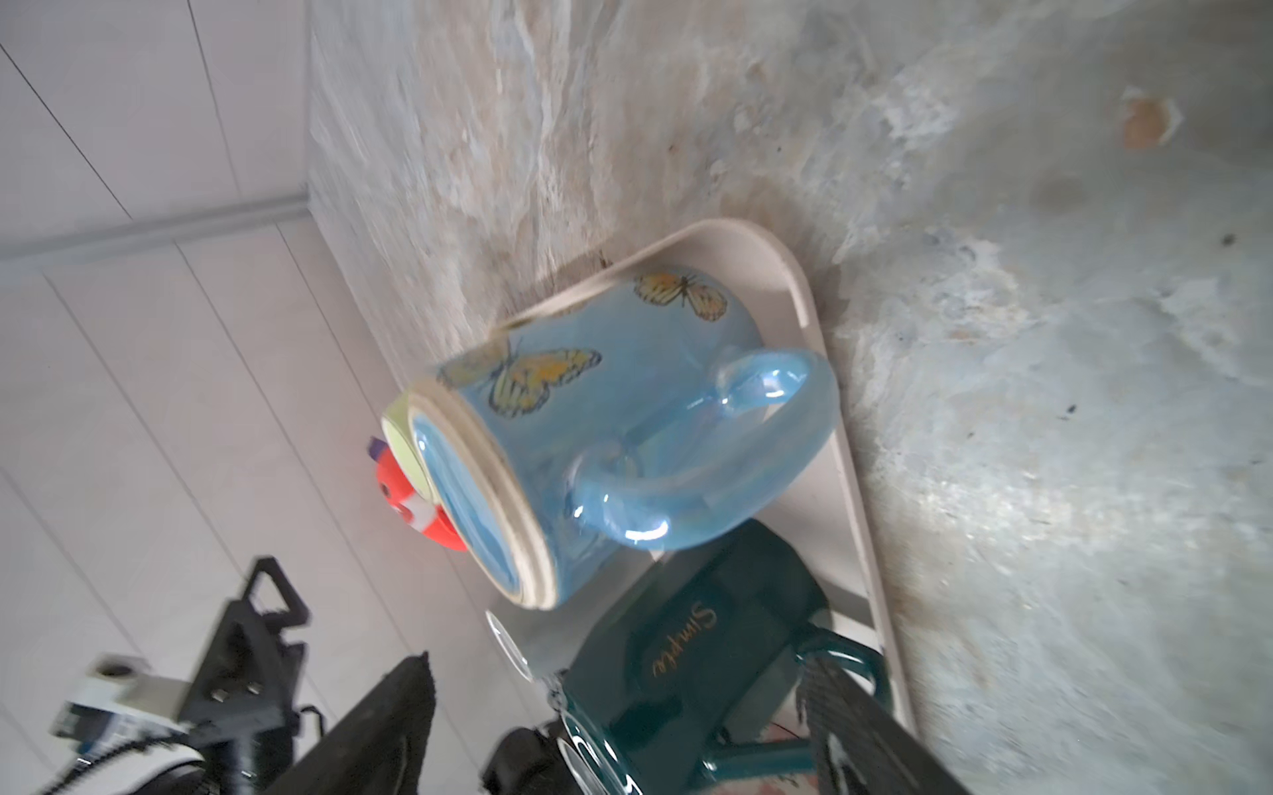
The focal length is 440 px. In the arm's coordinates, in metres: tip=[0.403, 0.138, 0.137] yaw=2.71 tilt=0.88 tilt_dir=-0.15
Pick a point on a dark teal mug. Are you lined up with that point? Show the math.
Dark teal mug: at (704, 660)
Going straight down, the gripper lands at: (856, 441)
Offset right in the picture ~ -0.008 m
Offset up in the picture ~ -0.086 m
Picture right, in the arm's axes = (cos(yaw), sin(yaw)) = (cos(2.71), sin(2.71)) = (-0.908, 0.418)
Picture up, in the arm's axes = (-sin(yaw), cos(yaw)) = (-0.418, -0.908)
Move = offset right * picture right + offset up * picture up = -0.008 * (-0.908, 0.418) + (-0.086) * (-0.418, -0.908) = (0.043, 0.075) m
Target = tip + move = (0.403, 0.138) + (0.043, 0.075) = (0.446, 0.213) m
Distance to move = sqrt(0.043**2 + 0.075**2) = 0.086 m
Lined up (within 0.02 m)? 0.086 >= 0.02, so no
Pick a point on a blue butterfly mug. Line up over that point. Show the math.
Blue butterfly mug: at (621, 412)
Going straight down, the gripper lands at: (856, 441)
Offset right in the picture ~ -0.046 m
Offset up in the picture ~ 0.018 m
Picture right, in the arm's axes = (cos(yaw), sin(yaw)) = (cos(2.71), sin(2.71)) = (-0.908, 0.418)
Picture up, in the arm's axes = (-sin(yaw), cos(yaw)) = (-0.418, -0.908)
Move = offset right * picture right + offset up * picture up = -0.046 * (-0.908, 0.418) + 0.018 * (-0.418, -0.908) = (0.034, -0.036) m
Target = tip + move = (0.403, 0.138) + (0.034, -0.036) = (0.437, 0.102) m
Distance to move = sqrt(0.034**2 + (-0.036)**2) = 0.050 m
Already lined up (within 0.02 m)? 0.050 >= 0.02, so no
